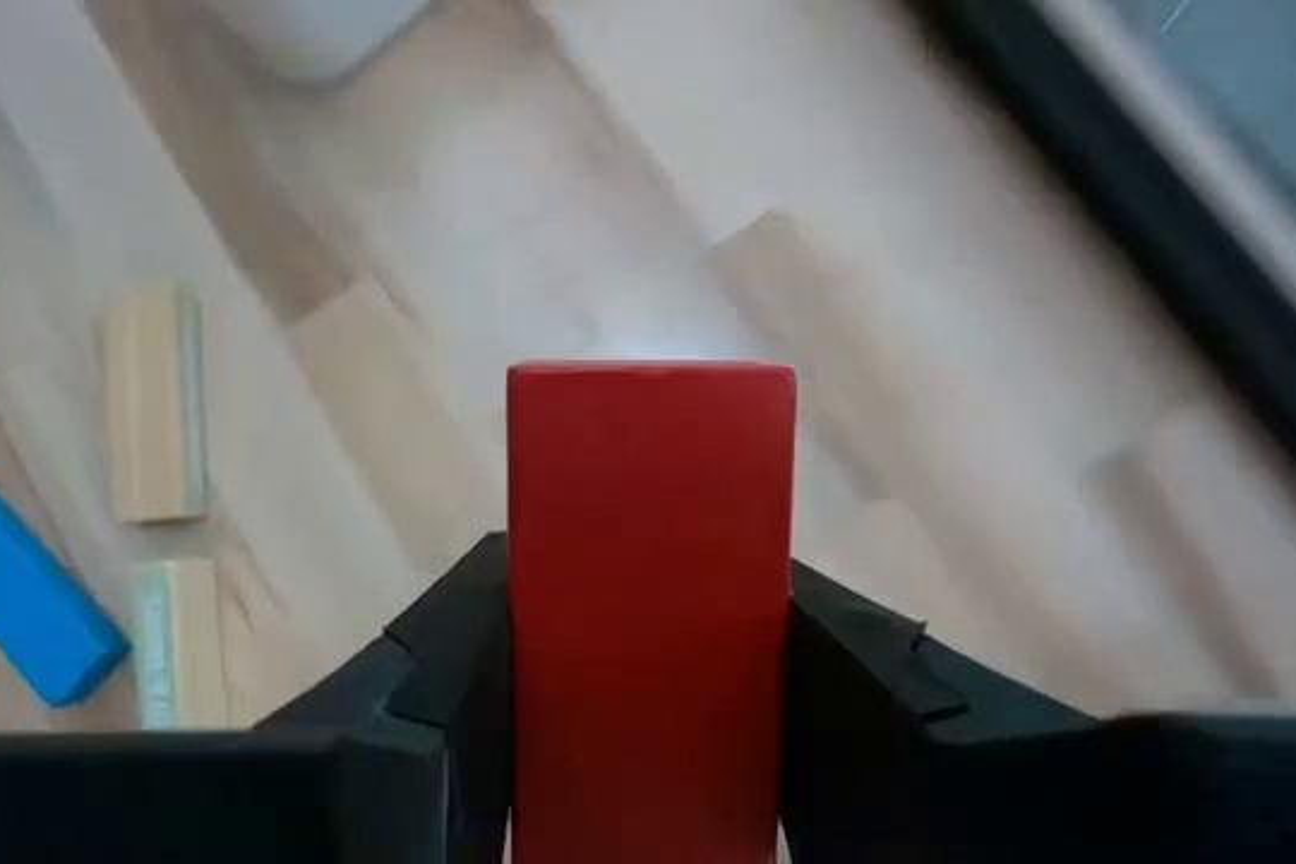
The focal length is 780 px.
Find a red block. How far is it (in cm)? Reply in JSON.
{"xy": [649, 442], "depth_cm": 8.1}
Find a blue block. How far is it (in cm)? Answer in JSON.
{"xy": [20, 591], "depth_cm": 24.4}
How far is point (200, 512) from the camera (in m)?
0.250
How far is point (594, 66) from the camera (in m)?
0.257
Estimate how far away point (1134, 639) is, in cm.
21.9
